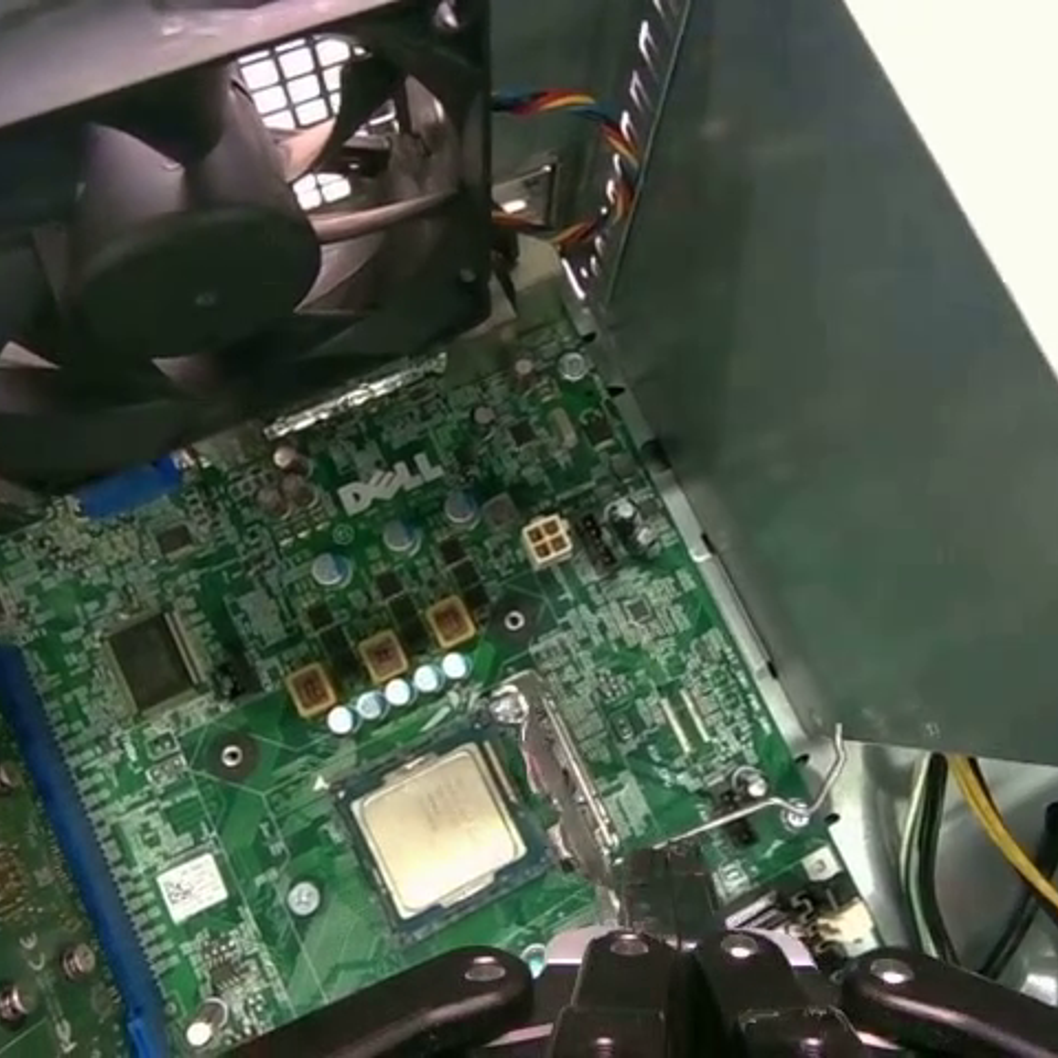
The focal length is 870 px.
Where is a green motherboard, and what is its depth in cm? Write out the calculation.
Pixel: (278, 655)
Edges: (84, 811), (702, 576)
Size in the image = sqrt((702 - 84)^2 + (811 - 576)^2) = 661 px
Real size: about 16.0 cm
Depth = focal length * real size / size in the image = 870 * 16.0 / 661 = 21.1 cm
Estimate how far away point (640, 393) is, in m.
0.243
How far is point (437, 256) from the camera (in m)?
0.161
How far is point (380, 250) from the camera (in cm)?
16.2
